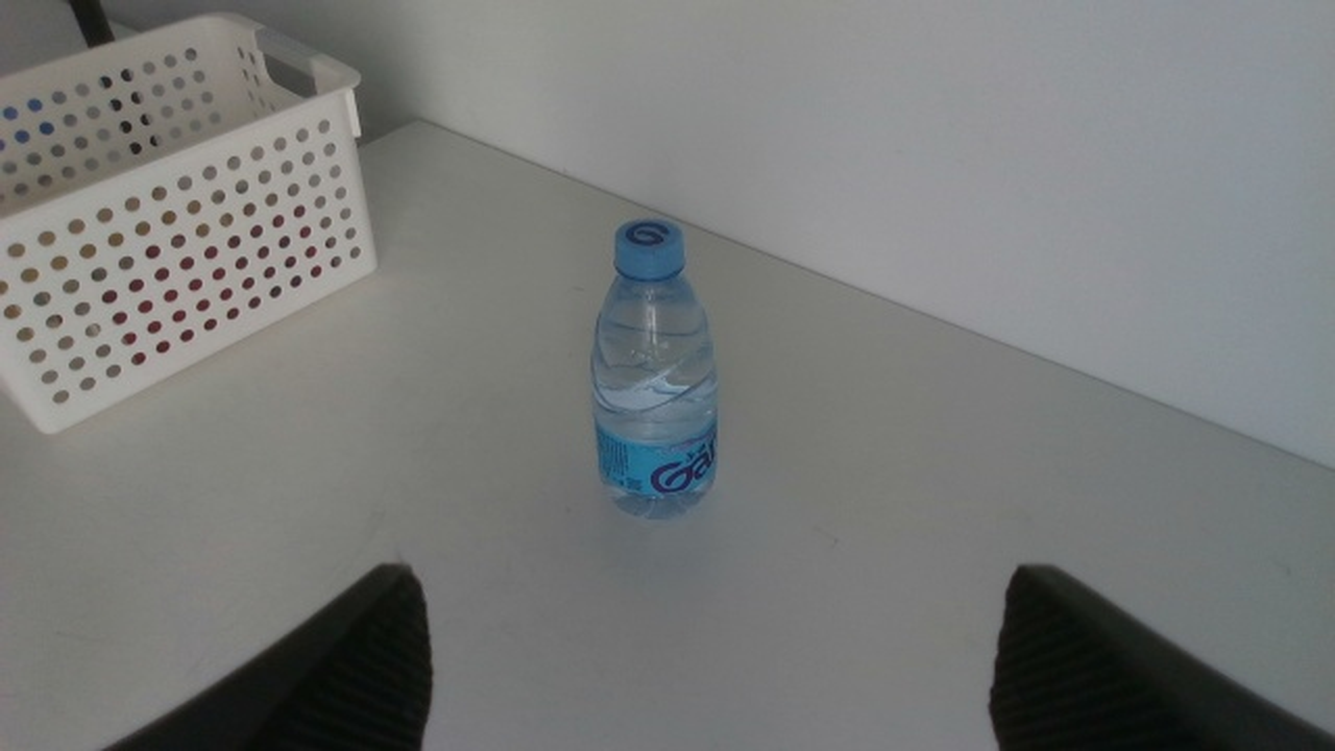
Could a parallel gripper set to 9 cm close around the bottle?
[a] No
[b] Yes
b
